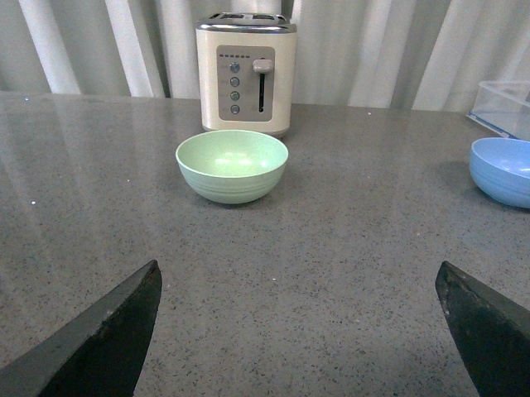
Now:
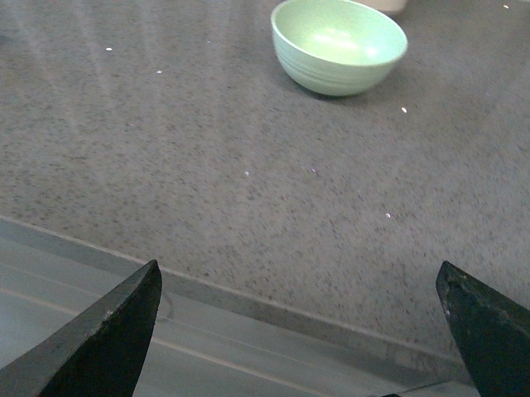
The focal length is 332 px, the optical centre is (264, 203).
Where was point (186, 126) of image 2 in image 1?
[109, 255]
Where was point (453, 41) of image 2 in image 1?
[335, 143]
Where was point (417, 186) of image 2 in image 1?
[325, 263]
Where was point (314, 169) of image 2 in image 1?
[231, 269]
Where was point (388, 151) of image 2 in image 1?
[296, 239]
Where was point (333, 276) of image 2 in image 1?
[259, 363]
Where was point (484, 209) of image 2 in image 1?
[385, 269]
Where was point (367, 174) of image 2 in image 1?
[279, 263]
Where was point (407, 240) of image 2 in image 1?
[322, 312]
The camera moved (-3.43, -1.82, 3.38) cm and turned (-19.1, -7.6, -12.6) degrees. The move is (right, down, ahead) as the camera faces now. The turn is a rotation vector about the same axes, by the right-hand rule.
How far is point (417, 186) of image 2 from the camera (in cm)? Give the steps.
Match in image 1: (325, 263)
Lens distortion: small
With the camera's turn undone = (325, 263) rotated by (19.1, 7.6, 12.6) degrees = (368, 169)
Shift in x = 368 - 417 = -49 px
Pixels from centre = 368 - 264 = 104 px
Depth = (focal length · move right - pixels from centre · move ahead) / shift = (332 · (-3.43) - 104 · 3.38) / (-49) = (-1138.76 - 351.52) / (-49) = -1490.28 / (-49) = 30.4 cm
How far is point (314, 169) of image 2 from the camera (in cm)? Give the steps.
Match in image 1: (231, 269)
Lens distortion: small
With the camera's turn undone = (231, 269) rotated by (19.1, 7.6, 12.6) degrees = (274, 154)
Shift in x = 274 - 314 = -40 px
Pixels from centre = 274 - 264 = 10 px
Depth = (focal length · move right - pixels from centre · move ahead) / shift = (332 · (-3.43) - 10 · 3.38) / (-40) = (-1138.76 - 33.8) / (-40) = -1172.56 / (-40) = 29.3 cm
